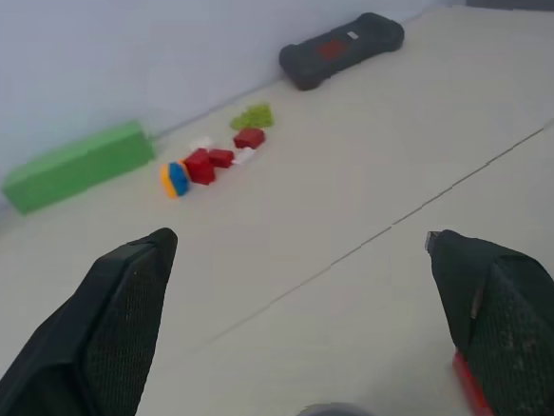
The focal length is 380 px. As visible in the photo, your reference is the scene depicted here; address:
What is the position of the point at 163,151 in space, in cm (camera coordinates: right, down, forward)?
(-17.3, -8.6, 57.2)

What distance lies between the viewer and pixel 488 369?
74 mm

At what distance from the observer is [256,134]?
500 mm

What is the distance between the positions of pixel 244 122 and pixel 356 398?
420mm

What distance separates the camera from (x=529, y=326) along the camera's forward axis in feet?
0.204

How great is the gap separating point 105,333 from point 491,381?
0.239 ft

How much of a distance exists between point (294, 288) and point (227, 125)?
35.0cm

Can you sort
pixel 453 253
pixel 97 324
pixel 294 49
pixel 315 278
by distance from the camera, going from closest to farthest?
pixel 97 324, pixel 453 253, pixel 315 278, pixel 294 49

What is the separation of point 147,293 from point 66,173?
21.06 inches

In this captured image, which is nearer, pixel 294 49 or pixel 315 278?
pixel 315 278

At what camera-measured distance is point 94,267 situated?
0.239ft

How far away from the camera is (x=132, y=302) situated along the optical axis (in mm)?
72

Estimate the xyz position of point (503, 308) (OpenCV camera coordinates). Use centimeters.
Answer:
(4.1, 1.8, 6.8)

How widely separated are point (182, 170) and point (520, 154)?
0.362 meters

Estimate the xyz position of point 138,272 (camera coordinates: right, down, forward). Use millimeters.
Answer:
(-28, 13, 75)

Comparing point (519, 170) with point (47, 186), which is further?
point (47, 186)

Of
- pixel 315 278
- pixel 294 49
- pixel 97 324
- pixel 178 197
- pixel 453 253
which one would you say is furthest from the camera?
pixel 294 49

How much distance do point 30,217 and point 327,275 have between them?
1.474 feet

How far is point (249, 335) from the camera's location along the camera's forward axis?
0.275 metres

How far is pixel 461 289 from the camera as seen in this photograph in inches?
3.26

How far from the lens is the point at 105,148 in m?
0.534

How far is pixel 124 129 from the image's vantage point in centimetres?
56.0

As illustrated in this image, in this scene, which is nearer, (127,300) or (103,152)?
(127,300)
